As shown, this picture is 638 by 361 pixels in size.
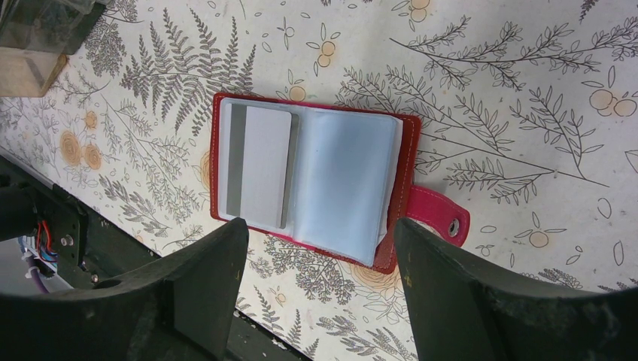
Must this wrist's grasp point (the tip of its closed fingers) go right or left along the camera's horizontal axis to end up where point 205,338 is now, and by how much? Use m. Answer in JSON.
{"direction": "left", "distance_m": 0.034}

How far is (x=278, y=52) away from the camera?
22.7 centimetres

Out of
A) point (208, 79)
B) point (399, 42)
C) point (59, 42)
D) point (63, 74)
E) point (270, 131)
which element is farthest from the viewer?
point (63, 74)

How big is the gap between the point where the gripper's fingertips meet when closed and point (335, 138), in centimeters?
7.6

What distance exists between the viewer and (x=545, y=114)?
6.59 inches

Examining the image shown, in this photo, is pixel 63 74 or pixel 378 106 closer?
pixel 378 106

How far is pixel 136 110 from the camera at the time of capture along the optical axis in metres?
0.30

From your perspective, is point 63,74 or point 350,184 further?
point 63,74

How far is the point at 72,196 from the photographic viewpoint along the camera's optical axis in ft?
1.24

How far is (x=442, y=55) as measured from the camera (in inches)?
7.20

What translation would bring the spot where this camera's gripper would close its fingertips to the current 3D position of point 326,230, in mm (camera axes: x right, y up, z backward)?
(4, -13, -74)

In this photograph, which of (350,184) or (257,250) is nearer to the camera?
(350,184)

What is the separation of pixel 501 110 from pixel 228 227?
6.04 inches

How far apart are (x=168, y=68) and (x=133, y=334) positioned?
26.5cm

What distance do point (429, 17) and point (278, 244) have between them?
0.613ft

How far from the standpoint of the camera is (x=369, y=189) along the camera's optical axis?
0.663 ft

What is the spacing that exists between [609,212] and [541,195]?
0.101 ft

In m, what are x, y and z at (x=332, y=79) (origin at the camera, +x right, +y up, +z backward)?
(0.007, 0.069, -0.214)

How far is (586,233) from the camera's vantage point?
16.9 centimetres

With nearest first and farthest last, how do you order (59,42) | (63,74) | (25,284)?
(59,42)
(63,74)
(25,284)

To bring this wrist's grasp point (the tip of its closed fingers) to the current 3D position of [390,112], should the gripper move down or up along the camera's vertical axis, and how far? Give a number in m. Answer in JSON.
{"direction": "up", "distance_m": 0.063}

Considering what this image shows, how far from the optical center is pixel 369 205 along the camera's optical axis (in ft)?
0.67

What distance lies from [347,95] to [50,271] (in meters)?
0.47

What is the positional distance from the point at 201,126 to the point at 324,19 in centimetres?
13.3

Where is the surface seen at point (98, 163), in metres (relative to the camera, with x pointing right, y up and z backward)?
(-0.237, 0.022, -0.342)

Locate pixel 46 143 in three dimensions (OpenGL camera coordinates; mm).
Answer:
(-326, 48, -380)

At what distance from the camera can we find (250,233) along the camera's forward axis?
26.9cm
